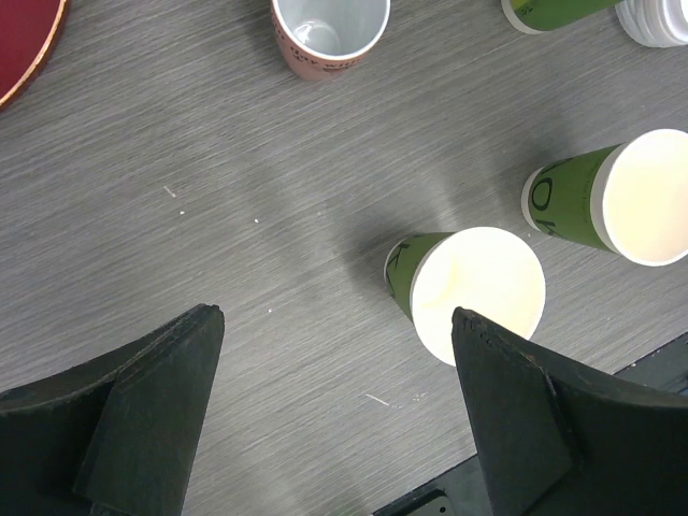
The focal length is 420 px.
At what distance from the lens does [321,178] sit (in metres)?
0.336

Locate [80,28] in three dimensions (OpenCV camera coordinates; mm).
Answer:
(-183, -160, 288)

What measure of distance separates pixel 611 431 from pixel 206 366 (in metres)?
0.108

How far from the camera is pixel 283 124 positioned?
0.324 meters

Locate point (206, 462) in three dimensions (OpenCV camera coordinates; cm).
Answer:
(-11.5, 16.9, 35.0)

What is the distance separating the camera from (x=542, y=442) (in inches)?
3.23

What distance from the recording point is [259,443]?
35.7cm

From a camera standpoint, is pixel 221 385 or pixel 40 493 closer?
pixel 40 493

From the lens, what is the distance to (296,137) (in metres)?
0.327

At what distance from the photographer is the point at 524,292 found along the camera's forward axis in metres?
0.264

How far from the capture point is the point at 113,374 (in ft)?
0.274

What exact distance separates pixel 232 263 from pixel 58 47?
19.0 cm

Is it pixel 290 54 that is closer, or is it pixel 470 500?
pixel 290 54

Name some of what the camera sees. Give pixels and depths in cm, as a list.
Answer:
- small red-and-white cup (329, 31): 31.6 cm

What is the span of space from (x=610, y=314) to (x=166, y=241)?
16.16 inches

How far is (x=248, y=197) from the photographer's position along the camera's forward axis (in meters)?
0.327

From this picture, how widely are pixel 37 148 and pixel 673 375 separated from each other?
0.609 meters

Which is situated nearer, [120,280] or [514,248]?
[514,248]
